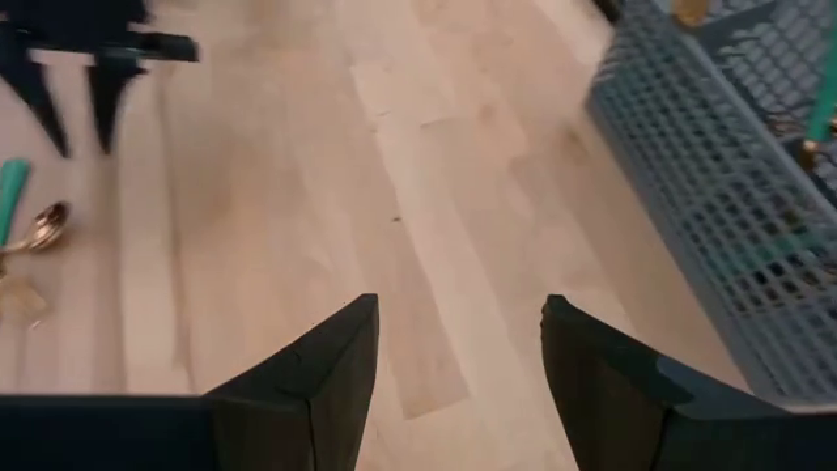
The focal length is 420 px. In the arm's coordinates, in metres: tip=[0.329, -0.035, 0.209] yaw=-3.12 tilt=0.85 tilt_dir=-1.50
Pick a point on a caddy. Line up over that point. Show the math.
Caddy: at (733, 196)
Spot straight below the gripper: (450, 406)
Offset right in the picture ≈ 0.191 m
Offset up in the picture ≈ 0.121 m
Picture right, in the arm's axes = (cos(yaw), sin(yaw)) = (cos(-3.12), sin(-3.12)) = (-1.000, -0.022)
Picture up, in the arm's axes = (-sin(yaw), cos(yaw)) = (0.022, -1.000)
Move = offset right * picture right + offset up * picture up = 0.191 * (-1.000, -0.022) + 0.121 * (0.022, -1.000) = (-0.188, -0.125) m
Goal = tip + move = (0.329, -0.035) + (-0.188, -0.125) = (0.141, -0.160) m
Length of the move = sqrt((-0.188)^2 + (-0.125)^2) = 0.226 m
Lined up before moving (within 0.02 m)? 0.226 >= 0.02, so no
